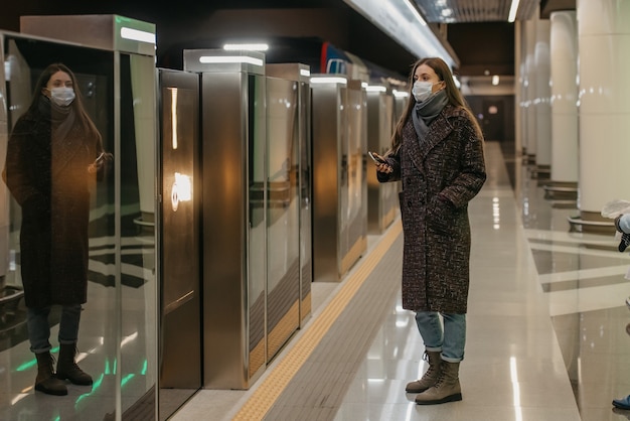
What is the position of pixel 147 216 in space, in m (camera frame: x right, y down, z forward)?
(-0.68, 0.02, 3.83)

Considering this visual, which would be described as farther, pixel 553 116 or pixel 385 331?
pixel 553 116

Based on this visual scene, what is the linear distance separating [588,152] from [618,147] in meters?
0.39

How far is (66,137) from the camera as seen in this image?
3.20m

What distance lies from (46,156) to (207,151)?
6.23ft

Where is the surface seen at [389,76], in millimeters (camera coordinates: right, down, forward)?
(1843, -3303, 23078)

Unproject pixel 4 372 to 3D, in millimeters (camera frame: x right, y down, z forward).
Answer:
(-959, 499, 2898)

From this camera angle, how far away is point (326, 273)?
8.73 meters

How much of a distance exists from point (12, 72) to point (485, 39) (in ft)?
176

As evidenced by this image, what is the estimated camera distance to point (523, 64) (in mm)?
36500

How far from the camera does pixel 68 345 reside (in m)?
3.27

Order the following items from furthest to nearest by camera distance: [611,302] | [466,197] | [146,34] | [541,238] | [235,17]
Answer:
1. [235,17]
2. [541,238]
3. [611,302]
4. [466,197]
5. [146,34]

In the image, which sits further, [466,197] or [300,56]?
[300,56]

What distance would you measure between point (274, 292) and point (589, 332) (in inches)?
86.3

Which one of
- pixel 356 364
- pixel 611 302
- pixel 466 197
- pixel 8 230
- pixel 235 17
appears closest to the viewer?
pixel 8 230

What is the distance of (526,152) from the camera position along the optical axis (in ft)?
106

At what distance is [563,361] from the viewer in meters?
5.62

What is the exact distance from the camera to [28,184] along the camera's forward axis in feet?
9.77

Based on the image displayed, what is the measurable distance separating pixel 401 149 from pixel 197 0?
1248cm

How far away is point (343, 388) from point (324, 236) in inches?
149

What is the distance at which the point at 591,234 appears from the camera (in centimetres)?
1198

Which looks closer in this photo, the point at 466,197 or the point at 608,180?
the point at 466,197

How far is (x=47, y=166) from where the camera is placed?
309 centimetres
